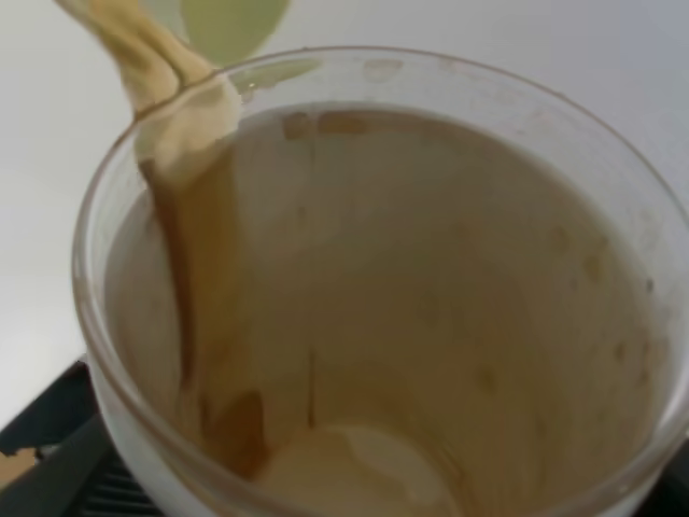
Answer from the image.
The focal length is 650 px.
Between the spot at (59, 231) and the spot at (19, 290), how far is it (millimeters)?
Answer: approx. 33 millimeters
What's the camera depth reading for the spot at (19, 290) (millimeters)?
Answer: approx. 304 millimeters
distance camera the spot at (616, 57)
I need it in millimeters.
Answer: approx. 346 millimeters
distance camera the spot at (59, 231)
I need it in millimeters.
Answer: approx. 312 millimeters
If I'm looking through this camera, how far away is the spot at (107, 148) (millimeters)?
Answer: approx. 317 millimeters
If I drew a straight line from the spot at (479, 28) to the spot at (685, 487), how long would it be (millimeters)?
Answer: approx. 306 millimeters
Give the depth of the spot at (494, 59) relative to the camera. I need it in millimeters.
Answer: approx. 356 millimeters
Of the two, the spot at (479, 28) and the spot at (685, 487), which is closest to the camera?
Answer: the spot at (685, 487)
